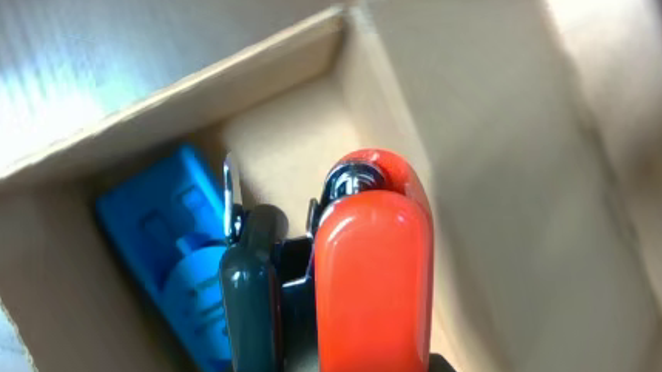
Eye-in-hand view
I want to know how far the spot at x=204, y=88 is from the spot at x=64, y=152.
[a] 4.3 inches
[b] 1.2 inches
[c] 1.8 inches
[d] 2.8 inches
c
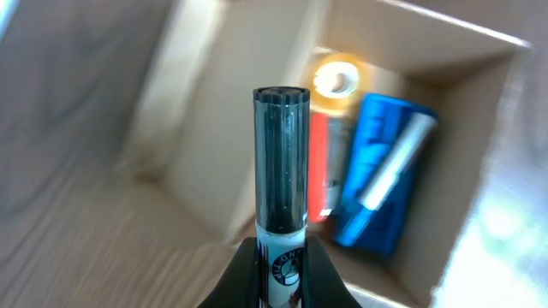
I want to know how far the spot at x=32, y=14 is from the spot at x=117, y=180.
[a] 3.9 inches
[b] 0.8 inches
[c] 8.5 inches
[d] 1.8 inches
c
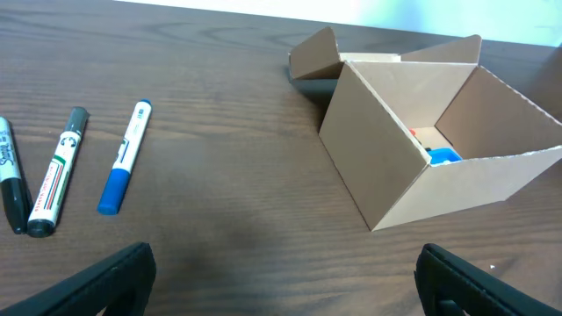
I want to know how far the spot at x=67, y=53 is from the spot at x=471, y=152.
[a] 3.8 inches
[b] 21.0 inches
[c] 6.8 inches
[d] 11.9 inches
b
